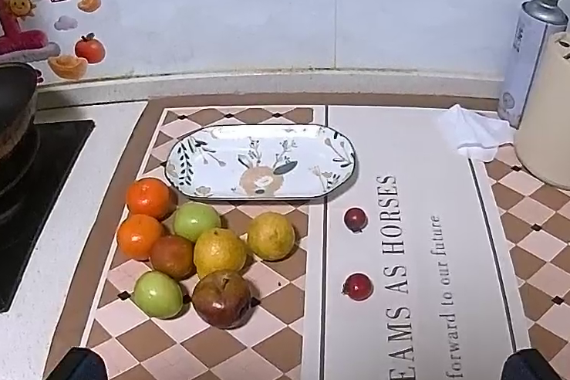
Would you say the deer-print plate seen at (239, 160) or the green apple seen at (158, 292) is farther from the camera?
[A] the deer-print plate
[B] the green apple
[A] the deer-print plate
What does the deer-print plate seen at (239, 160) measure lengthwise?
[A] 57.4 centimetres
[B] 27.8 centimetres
[B] 27.8 centimetres
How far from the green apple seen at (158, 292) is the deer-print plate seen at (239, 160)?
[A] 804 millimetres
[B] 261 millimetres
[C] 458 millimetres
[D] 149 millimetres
[B] 261 millimetres
